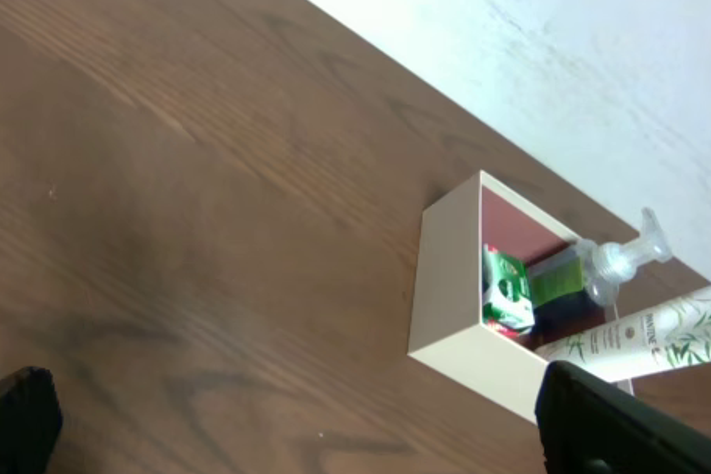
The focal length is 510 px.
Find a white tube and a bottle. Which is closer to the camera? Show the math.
White tube: at (696, 329), depth ≈ 40.7 cm
Bottle: at (574, 279), depth ≈ 52.2 cm
Depths: 40.7 < 52.2
Answer: white tube
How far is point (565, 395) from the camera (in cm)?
8.7
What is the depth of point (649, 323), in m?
0.435
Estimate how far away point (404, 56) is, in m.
0.731
